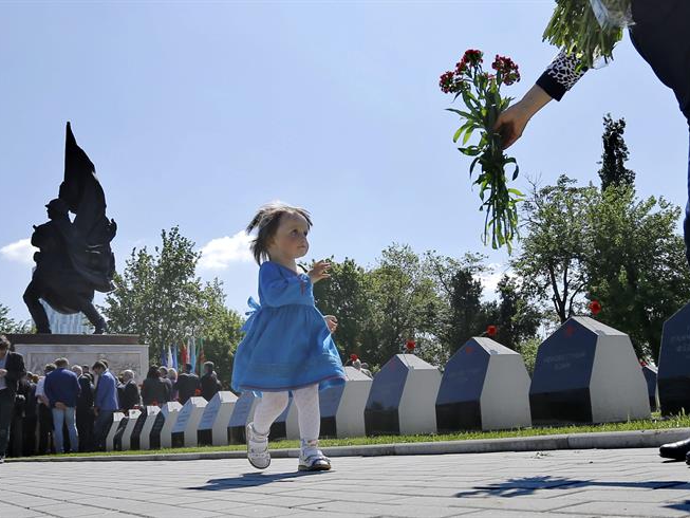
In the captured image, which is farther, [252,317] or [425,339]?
[425,339]

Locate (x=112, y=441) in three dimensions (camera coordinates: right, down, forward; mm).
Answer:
(-6624, 5198, 21866)

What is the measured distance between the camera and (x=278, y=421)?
15.7 meters

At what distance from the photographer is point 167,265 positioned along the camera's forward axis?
6623cm

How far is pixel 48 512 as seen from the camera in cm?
403

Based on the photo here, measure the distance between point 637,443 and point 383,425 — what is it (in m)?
6.84

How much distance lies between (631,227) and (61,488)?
155 ft

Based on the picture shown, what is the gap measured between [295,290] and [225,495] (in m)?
2.38

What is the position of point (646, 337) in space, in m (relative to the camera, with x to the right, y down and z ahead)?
(17.77, 4.65, 44.43)

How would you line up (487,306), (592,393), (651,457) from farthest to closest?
1. (487,306)
2. (592,393)
3. (651,457)

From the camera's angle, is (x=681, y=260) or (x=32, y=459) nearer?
(x=32, y=459)

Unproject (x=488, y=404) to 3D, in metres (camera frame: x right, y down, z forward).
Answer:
(1.99, 2.02, 10.51)

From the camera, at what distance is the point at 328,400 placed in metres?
14.4

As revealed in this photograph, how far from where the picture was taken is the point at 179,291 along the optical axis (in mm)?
66771

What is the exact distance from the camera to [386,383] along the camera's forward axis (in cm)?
1267

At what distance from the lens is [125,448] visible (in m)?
21.2

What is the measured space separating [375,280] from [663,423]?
66.5 m

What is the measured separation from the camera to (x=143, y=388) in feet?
73.6

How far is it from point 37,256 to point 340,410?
1972 cm

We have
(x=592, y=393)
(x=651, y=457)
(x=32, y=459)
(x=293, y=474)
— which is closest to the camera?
(x=651, y=457)

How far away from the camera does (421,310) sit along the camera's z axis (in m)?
70.9

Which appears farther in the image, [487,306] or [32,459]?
[487,306]

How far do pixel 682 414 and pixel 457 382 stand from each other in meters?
3.83
